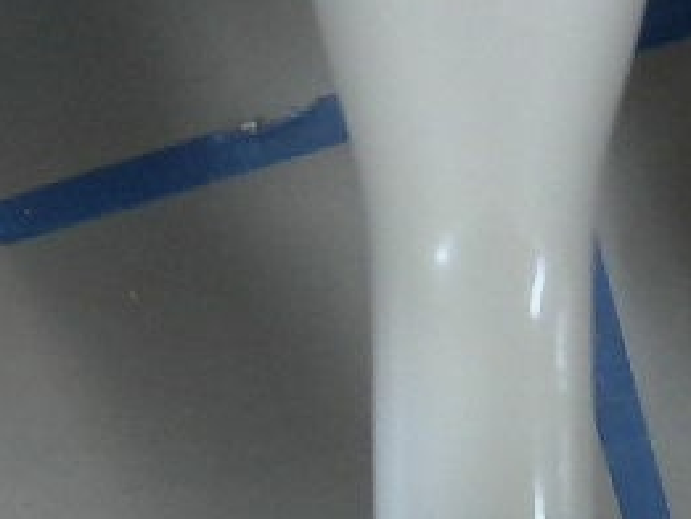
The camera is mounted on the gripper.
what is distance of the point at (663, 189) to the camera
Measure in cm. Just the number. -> 23.3
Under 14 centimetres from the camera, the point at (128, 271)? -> no
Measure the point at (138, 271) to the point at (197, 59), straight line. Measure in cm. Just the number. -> 4.8
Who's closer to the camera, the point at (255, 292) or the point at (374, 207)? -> point at (374, 207)
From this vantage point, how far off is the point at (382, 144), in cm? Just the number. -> 12.3
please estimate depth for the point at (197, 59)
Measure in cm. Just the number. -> 25.3
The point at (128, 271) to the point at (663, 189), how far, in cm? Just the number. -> 11.4
